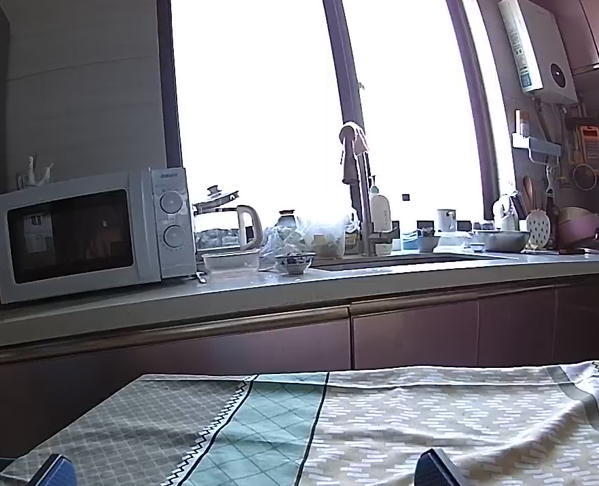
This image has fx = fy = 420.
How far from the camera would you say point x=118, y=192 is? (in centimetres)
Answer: 81.0
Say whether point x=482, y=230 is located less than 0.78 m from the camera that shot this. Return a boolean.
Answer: false
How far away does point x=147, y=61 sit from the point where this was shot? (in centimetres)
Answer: 119.8
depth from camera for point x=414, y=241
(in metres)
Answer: 1.441
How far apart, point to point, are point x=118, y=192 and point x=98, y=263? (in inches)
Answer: 6.1
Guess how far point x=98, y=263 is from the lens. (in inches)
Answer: 31.5
